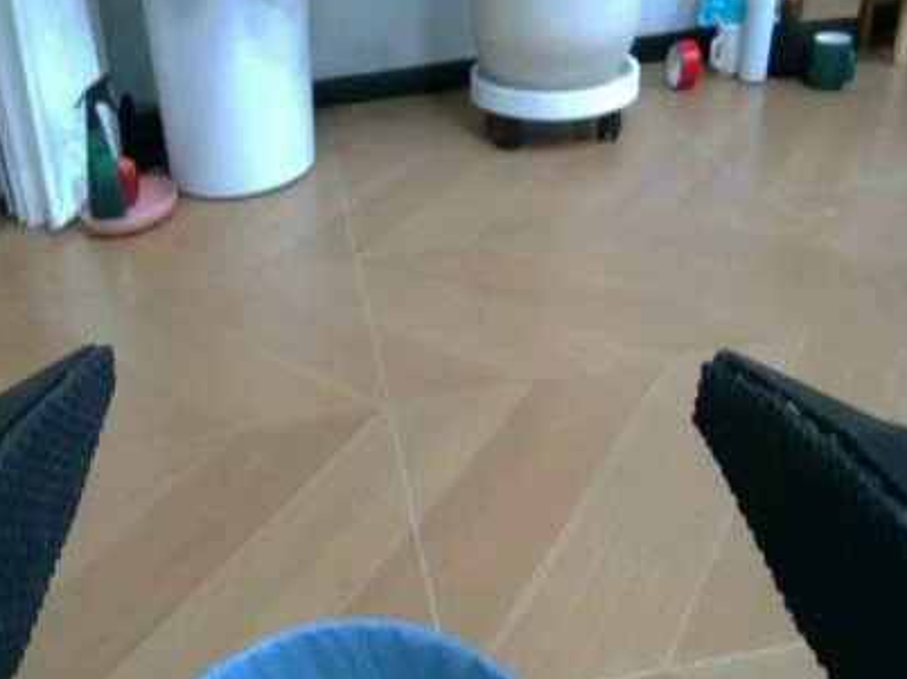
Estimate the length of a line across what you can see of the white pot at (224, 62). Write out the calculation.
Real span ~ 33.2 cm
Edges: (154, 73), (308, 51)
Span in pixels = sqrt((308 - 154)**2 + (73 - 51)**2) = 156 px
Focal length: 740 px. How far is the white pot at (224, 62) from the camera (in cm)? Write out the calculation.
Distance = focal length * real span / span in pixels = 740 * 33.2 / 156 = 157.5 cm
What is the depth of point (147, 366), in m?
1.140
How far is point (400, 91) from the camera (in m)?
2.108
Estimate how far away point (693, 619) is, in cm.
70.6
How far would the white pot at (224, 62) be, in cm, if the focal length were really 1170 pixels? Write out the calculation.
Distance = focal length * real span / span in pixels = 1170 * 33.2 / 156 = 249.0 cm
